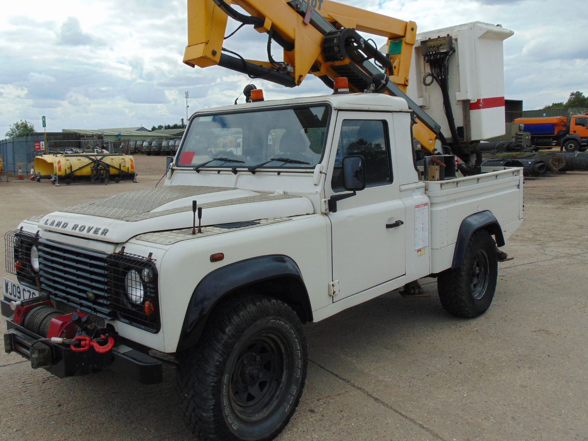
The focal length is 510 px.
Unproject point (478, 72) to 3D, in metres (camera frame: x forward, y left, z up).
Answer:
(6.26, -2.22, 1.79)

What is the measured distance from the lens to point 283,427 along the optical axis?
10.5 ft

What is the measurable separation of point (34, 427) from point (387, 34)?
17.8 ft

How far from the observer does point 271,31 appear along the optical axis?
5065 millimetres

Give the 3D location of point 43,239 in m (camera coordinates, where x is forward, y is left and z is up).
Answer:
(3.32, 1.65, -0.13)

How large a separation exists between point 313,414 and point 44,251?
81.7 inches

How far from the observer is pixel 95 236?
2.91 meters

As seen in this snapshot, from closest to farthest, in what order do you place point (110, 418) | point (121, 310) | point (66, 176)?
1. point (121, 310)
2. point (110, 418)
3. point (66, 176)

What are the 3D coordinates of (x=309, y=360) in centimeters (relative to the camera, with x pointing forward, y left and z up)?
(433, -12, -116)

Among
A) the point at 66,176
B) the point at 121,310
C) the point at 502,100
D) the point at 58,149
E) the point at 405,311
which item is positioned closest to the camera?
the point at 121,310

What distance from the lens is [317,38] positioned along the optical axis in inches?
212

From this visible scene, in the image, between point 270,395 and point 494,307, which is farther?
point 494,307

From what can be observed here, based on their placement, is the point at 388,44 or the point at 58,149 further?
the point at 58,149

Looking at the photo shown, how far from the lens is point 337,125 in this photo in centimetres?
379

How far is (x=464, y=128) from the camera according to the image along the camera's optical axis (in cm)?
644

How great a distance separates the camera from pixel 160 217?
9.95 ft

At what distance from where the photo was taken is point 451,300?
5.12 metres

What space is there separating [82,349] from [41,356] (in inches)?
9.4

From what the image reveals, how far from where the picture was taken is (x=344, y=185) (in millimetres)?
3588

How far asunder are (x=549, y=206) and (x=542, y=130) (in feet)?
77.8

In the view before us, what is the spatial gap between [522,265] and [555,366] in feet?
11.5

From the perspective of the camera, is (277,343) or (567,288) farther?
(567,288)

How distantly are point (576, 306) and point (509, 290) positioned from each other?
2.57ft
